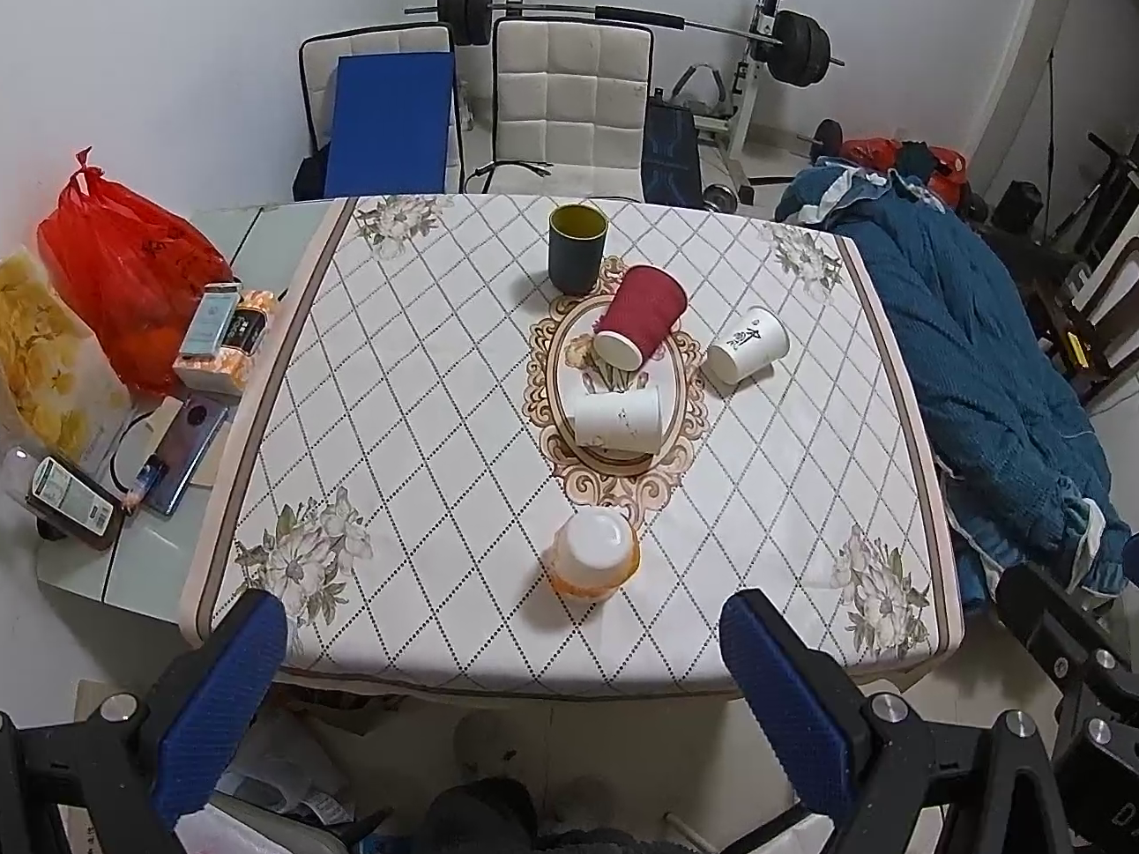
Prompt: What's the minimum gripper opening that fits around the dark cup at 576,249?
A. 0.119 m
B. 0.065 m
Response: B. 0.065 m

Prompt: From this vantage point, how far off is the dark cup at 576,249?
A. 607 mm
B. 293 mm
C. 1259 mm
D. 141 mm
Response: A. 607 mm

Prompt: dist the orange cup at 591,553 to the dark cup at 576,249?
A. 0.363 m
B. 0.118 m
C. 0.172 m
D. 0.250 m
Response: A. 0.363 m

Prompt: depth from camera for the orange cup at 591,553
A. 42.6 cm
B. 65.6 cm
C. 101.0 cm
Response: A. 42.6 cm

